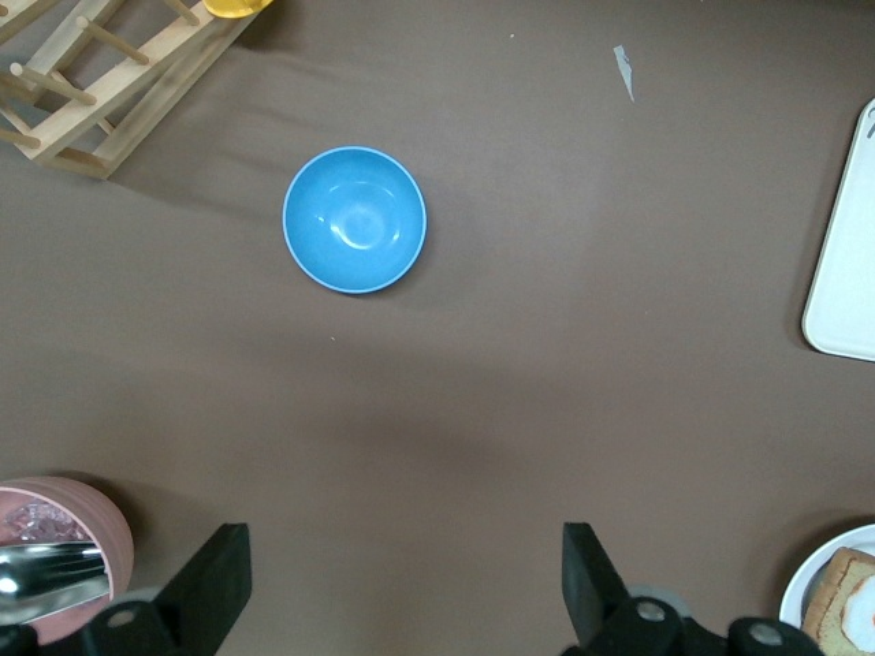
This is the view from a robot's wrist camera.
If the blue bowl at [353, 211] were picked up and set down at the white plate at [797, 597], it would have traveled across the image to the right.
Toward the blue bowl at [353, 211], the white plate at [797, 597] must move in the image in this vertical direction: up.
